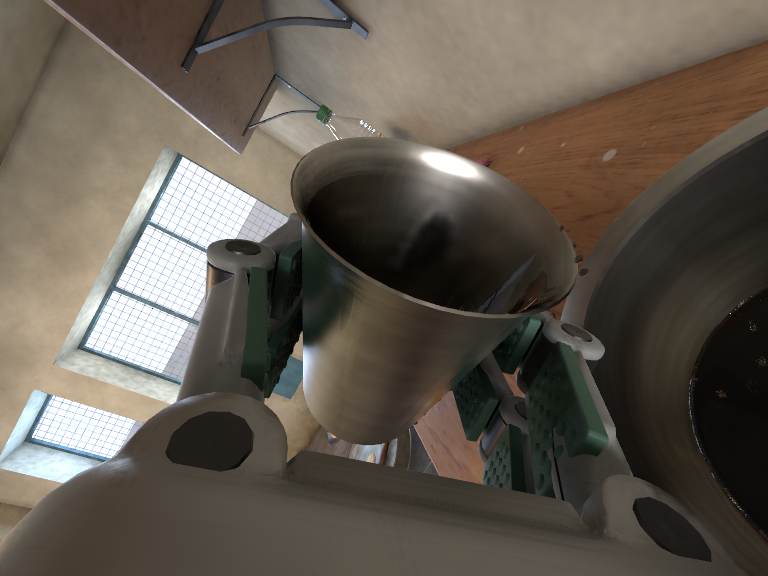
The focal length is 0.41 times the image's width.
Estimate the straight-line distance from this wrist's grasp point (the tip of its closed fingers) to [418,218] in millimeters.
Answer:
38

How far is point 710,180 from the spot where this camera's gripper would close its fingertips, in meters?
0.14

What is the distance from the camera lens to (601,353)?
0.09 metres

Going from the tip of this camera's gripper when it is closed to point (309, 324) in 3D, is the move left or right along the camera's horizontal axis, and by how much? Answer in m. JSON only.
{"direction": "left", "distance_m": 0.024}

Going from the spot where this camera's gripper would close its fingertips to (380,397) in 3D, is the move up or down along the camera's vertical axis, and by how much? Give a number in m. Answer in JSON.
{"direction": "down", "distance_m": 0.022}

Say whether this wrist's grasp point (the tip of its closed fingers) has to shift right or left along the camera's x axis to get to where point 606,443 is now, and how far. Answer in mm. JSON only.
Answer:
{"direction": "right", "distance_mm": 35}

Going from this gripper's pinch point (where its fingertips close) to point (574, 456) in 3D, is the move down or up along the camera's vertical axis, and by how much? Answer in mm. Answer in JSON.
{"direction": "down", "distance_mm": 20}

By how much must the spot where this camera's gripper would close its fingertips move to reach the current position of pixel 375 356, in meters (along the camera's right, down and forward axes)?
(-0.005, 0.007, -0.046)

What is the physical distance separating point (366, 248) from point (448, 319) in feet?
0.25

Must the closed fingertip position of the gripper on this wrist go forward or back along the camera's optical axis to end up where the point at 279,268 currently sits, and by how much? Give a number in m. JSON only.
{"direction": "back", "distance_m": 0.040}

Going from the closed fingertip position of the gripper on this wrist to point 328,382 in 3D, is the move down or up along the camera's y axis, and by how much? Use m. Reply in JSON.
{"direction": "down", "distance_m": 0.020}

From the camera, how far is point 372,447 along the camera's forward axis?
1.81 metres

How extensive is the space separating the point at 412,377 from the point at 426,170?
0.07 m

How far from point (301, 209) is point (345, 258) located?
5.9 centimetres

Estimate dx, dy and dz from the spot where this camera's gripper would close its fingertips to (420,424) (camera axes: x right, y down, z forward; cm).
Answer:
(3.7, 13.8, 23.4)

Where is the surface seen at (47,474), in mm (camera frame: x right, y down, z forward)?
(-2421, 1342, 2407)

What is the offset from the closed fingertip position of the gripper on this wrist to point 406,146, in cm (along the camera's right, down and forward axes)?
(0.5, -5.7, -1.6)

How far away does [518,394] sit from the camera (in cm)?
27.4

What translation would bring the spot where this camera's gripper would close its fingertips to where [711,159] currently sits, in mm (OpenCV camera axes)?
(126, -60, 3)

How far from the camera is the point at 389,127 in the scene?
0.83m
